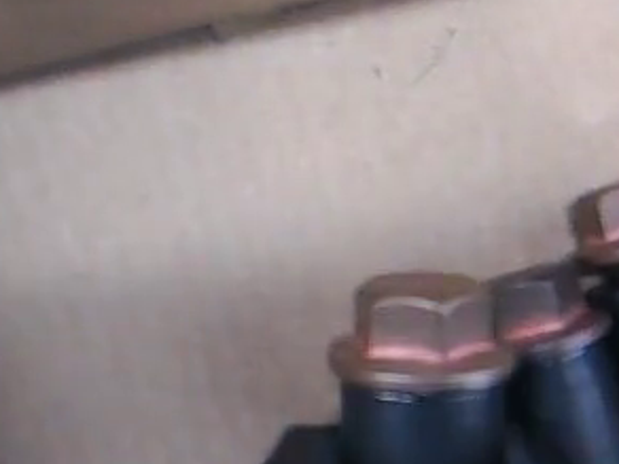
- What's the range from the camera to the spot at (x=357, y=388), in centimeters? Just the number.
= 10.7
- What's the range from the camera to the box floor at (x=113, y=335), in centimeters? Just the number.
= 13.8
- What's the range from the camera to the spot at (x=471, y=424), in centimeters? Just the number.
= 10.5
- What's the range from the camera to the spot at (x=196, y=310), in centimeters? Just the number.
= 13.9
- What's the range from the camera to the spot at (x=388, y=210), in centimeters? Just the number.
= 14.4
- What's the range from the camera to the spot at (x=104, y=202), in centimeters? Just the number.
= 14.0
